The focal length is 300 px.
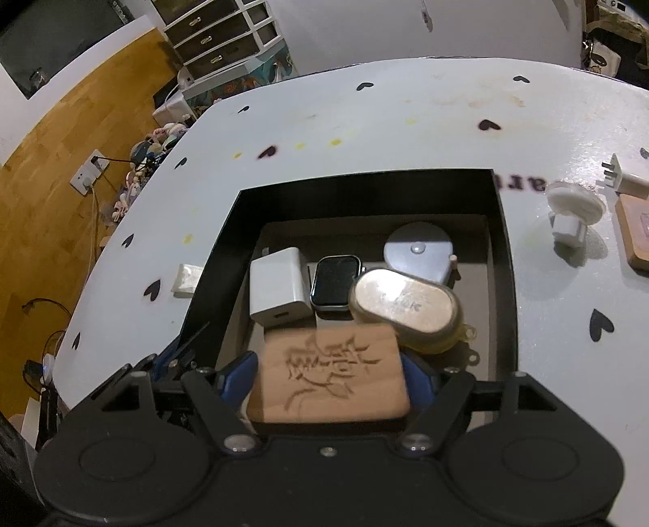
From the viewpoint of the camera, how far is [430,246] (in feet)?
0.681

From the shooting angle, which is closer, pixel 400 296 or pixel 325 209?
pixel 400 296

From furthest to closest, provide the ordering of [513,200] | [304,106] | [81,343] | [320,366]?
[304,106]
[81,343]
[513,200]
[320,366]

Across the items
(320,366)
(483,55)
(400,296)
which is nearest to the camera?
(320,366)

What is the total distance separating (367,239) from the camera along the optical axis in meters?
0.243

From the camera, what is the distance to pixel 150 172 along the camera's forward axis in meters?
0.795

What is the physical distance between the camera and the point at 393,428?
0.349 ft

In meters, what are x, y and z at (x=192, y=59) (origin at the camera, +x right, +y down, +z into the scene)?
(-0.502, -0.802, 0.790)

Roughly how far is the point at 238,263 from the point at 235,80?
0.896m

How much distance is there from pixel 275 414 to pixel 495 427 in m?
0.082

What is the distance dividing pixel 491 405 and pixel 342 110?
16.16 inches

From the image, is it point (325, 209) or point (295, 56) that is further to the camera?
point (295, 56)

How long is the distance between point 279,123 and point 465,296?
378mm

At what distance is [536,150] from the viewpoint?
0.790 feet

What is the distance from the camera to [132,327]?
29.5 cm

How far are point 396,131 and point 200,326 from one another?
293 millimetres

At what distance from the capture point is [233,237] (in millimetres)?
226

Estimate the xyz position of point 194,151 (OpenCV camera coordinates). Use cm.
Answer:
(-25.4, -24.0, 48.1)

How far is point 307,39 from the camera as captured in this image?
0.860 metres

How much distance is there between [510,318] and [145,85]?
1.414m

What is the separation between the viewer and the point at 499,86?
12.33 inches

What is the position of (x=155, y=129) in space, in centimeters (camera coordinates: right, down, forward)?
(-69.0, -59.4, 93.3)

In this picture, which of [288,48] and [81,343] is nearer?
[81,343]
